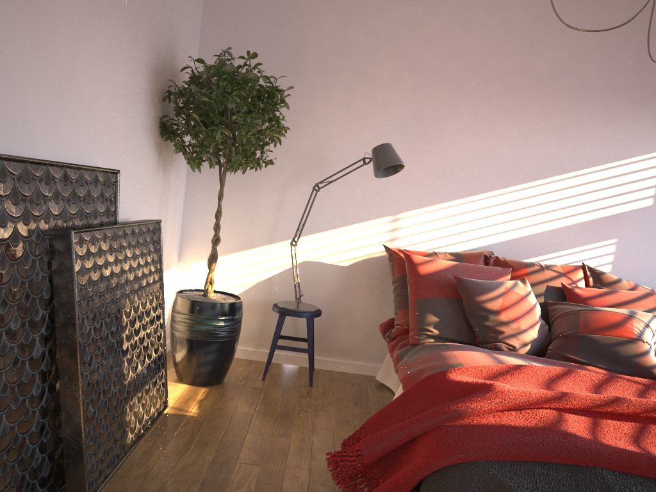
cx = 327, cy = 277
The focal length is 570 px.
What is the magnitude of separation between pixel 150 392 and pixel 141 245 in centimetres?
75

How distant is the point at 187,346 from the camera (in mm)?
3387

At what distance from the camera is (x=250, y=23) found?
3.86 meters

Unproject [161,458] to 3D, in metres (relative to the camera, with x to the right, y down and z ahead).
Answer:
(-0.75, 0.81, 2.54)

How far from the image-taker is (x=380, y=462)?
2.23 meters

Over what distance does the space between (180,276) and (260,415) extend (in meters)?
1.40

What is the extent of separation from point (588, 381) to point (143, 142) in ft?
8.17

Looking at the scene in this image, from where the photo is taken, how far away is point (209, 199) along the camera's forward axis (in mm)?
4024

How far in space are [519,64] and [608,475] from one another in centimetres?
292

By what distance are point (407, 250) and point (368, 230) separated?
35 centimetres

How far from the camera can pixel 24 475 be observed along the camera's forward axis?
6.28 feet

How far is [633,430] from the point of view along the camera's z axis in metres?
2.12

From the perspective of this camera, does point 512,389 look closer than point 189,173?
Yes

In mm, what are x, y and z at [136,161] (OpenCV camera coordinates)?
(-1006, -611, 2983)

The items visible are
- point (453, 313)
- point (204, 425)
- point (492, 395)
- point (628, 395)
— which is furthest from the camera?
point (453, 313)

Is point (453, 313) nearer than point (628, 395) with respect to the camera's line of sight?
No

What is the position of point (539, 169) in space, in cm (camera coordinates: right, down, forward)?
(148, -75, 397)

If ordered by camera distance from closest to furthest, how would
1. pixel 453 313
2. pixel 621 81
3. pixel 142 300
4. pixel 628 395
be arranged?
pixel 628 395
pixel 142 300
pixel 453 313
pixel 621 81

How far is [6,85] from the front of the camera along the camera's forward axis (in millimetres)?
1764

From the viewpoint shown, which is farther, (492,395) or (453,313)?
(453,313)

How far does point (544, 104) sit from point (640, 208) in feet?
3.30

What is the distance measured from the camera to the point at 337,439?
2.98m

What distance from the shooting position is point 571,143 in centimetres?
394
